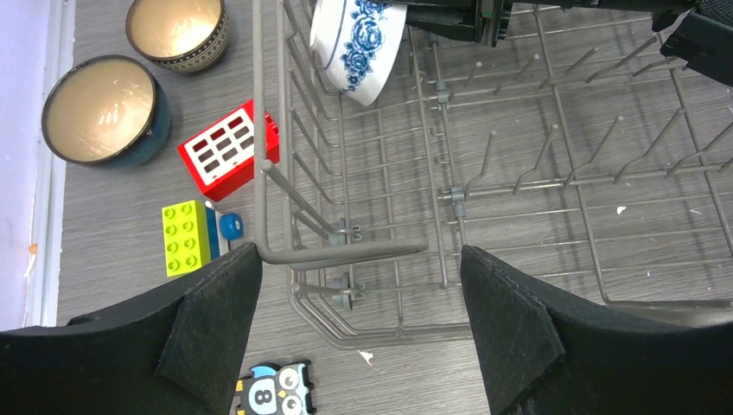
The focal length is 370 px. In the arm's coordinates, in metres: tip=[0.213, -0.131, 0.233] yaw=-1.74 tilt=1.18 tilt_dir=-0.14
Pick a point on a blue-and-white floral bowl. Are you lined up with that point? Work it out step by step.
Blue-and-white floral bowl: at (357, 28)
Where the gripper would land, going straight down: (382, 297)
Gap right in the picture ≈ -0.009 m
Gap up in the picture ≈ 0.185 m
Picture right, in the arm's axes = (cos(yaw), sin(yaw)) = (cos(-1.74), sin(-1.74)) = (-0.168, -0.986)
Picture up, in the arm's axes = (-sin(yaw), cos(yaw)) = (0.986, -0.168)
Move = gap right * picture right + gap up * picture up = -0.009 * (-0.168, -0.986) + 0.185 * (0.986, -0.168) = (0.184, -0.022) m
Target = tip + move = (0.213, -0.131) + (0.184, -0.022) = (0.397, -0.153) m
Distance to move = sqrt(0.184^2 + (-0.022)^2) = 0.185 m
Lined up (within 0.02 m)? 0.185 >= 0.02, so no
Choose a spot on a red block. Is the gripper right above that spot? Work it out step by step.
Red block: at (217, 153)
Where the gripper would land, going straight down: (382, 297)
Gap right in the picture ≈ -0.166 m
Gap up in the picture ≈ 0.143 m
Picture right, in the arm's axes = (cos(yaw), sin(yaw)) = (cos(-1.74), sin(-1.74)) = (-0.168, -0.986)
Picture up, in the arm's axes = (-sin(yaw), cos(yaw)) = (0.986, -0.168)
Move = gap right * picture right + gap up * picture up = -0.166 * (-0.168, -0.986) + 0.143 * (0.986, -0.168) = (0.169, 0.140) m
Target = tip + move = (0.213, -0.131) + (0.169, 0.140) = (0.382, 0.009) m
Distance to move = sqrt(0.169^2 + 0.140^2) = 0.219 m
Lined up (within 0.02 m)? 0.219 >= 0.02, so no
